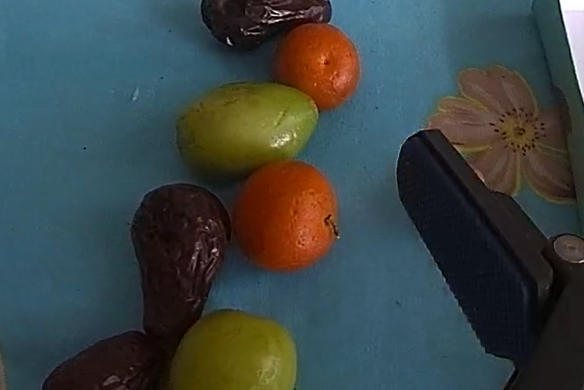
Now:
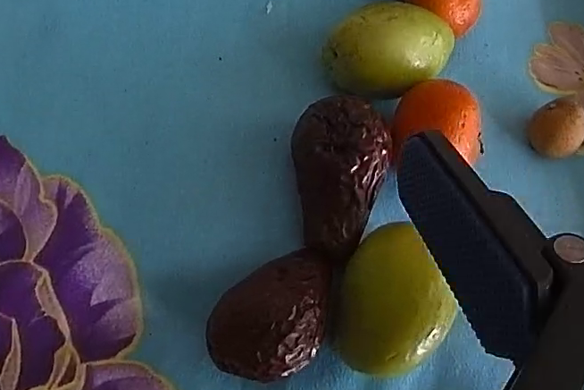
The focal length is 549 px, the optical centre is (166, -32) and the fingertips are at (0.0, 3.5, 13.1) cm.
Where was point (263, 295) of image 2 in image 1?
[85, 375]
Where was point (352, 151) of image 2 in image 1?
[173, 241]
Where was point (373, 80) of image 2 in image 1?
[215, 164]
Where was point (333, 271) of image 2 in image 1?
[165, 351]
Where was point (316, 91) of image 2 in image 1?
[168, 176]
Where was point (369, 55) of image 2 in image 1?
[206, 142]
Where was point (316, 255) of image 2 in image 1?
[141, 337]
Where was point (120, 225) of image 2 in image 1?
out of view
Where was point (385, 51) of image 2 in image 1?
[223, 137]
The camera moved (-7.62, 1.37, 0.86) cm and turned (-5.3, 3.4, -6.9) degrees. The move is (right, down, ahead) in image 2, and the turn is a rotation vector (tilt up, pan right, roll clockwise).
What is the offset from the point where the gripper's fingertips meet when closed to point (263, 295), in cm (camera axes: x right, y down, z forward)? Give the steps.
Same point in image 1: (85, 375)
Lens distortion: too large to triangulate
Estimated depth ≈ 13.2 cm
Right of the camera ≈ 2.7 cm
Down from the camera ≈ 9.1 cm
From the fingertips = (right, down, depth) - fingertips = (2.7, 9.1, 13.2) - (0.0, 3.5, 13.1) = (2.7, 5.6, 0.1) cm
Would closing now pinch that exact spot? no
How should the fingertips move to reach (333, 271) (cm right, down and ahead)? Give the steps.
Same point in image 1: (165, 351)
Lens distortion: too large to triangulate
Estimated depth ≈ 14.9 cm
Right of the camera ≈ 5.3 cm
Down from the camera ≈ 9.6 cm
From the fingertips = (right, down, depth) - fingertips = (5.3, 9.6, 14.9) - (0.0, 3.5, 13.1) = (5.3, 6.1, 1.8) cm
Would closing now pinch that exact spot? no
